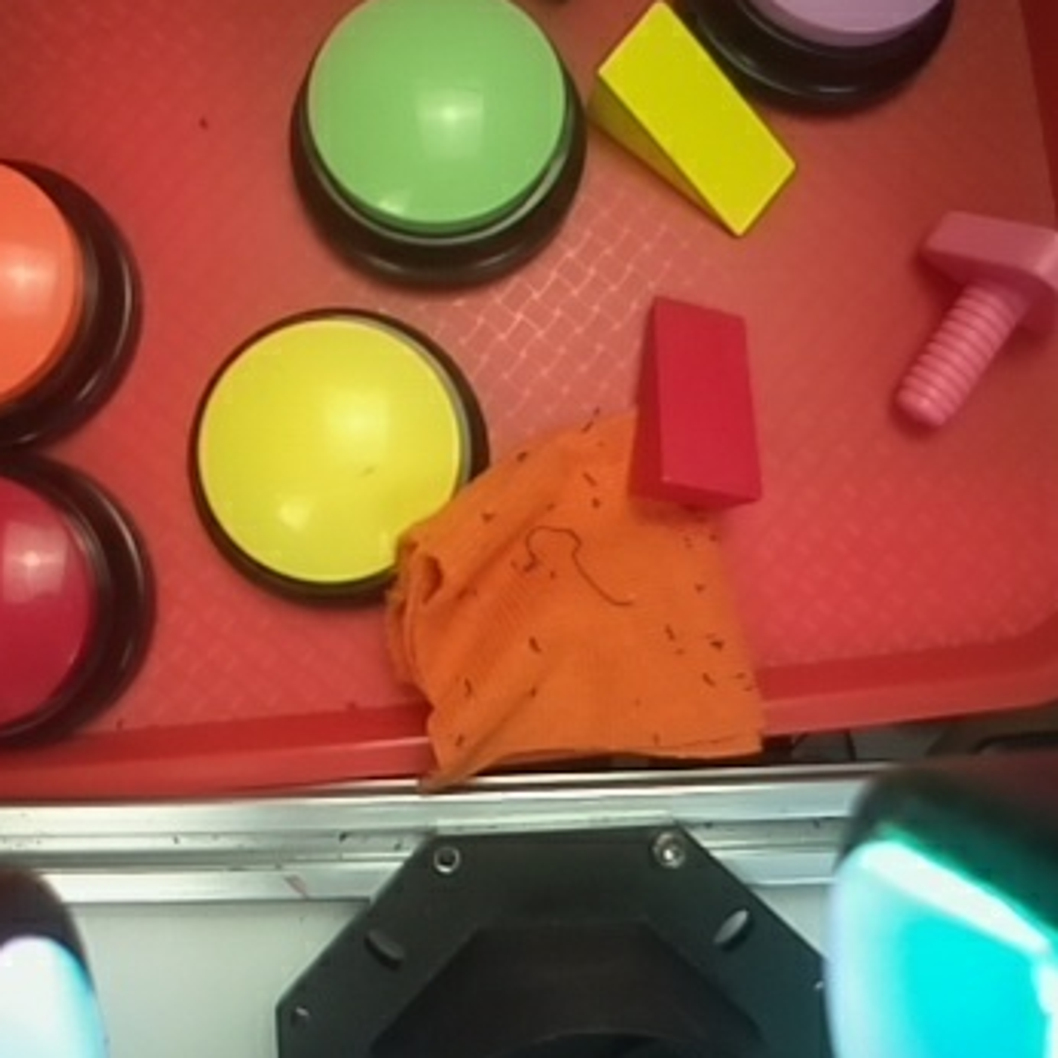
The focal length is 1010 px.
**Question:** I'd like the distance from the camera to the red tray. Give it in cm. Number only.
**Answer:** 31

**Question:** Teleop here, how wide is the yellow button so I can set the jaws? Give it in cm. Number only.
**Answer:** 7

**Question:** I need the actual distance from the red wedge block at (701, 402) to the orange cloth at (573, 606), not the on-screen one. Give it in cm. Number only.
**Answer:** 7

